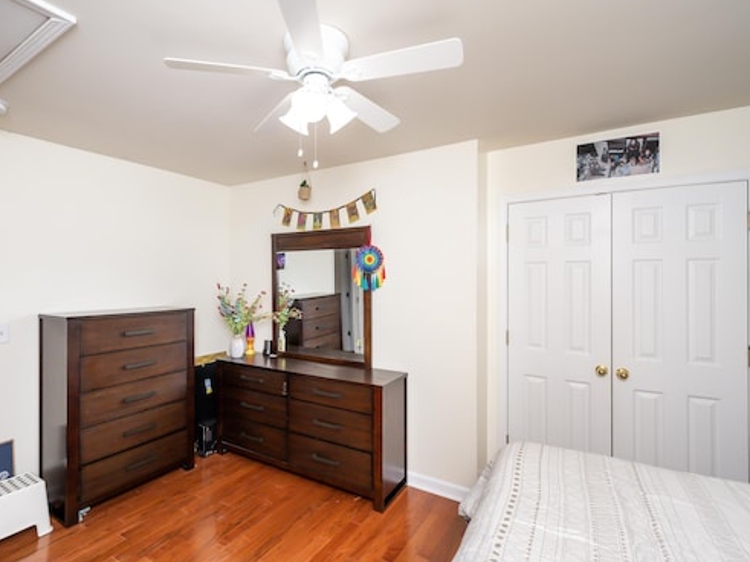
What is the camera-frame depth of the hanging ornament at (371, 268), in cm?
291.8
